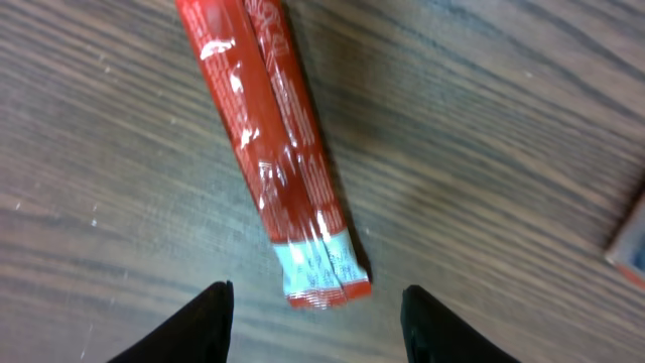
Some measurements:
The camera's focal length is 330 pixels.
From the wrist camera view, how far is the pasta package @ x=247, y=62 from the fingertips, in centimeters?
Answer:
The fingertips are 7.2 centimetres from the pasta package @ x=247, y=62.
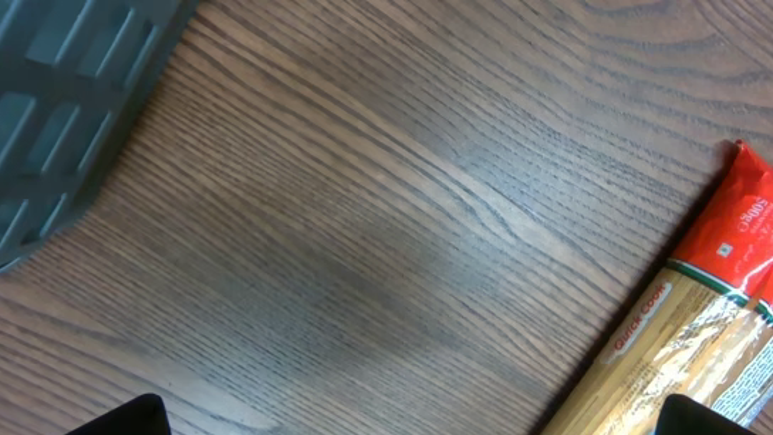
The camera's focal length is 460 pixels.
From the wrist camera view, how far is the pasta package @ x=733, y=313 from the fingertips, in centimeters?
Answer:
The fingertips are 20.0 centimetres from the pasta package @ x=733, y=313.
